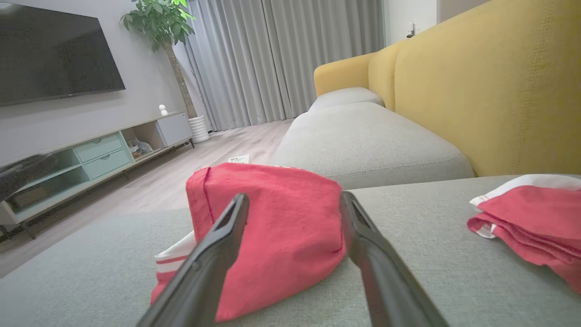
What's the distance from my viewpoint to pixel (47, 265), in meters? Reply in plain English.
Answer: It's roughly 0.38 m from the lens.
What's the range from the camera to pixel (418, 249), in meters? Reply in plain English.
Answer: Around 0.24 m.
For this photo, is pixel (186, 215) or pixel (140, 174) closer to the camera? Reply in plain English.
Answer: It looks like pixel (186, 215) is nearer.
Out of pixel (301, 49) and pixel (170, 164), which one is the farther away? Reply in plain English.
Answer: Pixel (301, 49) is the more distant one.
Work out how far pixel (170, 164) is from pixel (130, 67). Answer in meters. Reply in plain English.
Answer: approx 1.29 m
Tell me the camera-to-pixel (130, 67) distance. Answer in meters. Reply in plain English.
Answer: Around 2.56 m.
